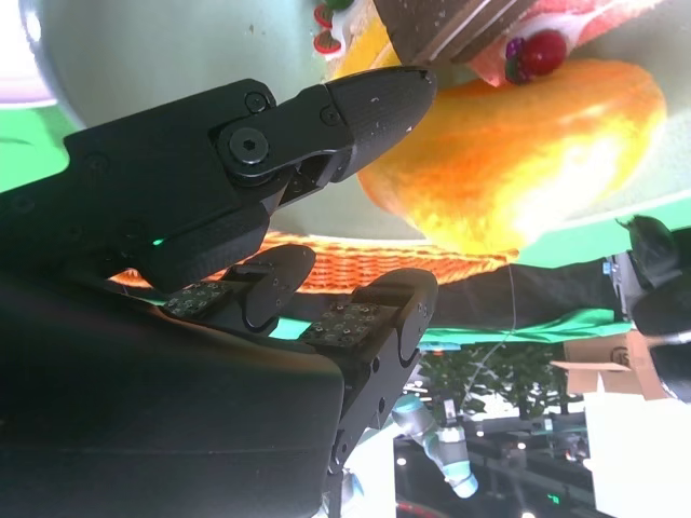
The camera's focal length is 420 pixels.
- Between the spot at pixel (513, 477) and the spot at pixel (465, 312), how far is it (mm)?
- Somewhere around 5093 mm.
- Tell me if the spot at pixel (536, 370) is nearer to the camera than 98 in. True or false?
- False.
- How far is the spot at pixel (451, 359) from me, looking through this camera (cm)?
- Estimated at 429.9 cm.
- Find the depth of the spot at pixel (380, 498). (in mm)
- I'd say 1859 mm.
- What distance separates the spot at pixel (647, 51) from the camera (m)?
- I'd estimate 0.146 m.
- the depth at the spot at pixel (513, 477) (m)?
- 5.042 m.
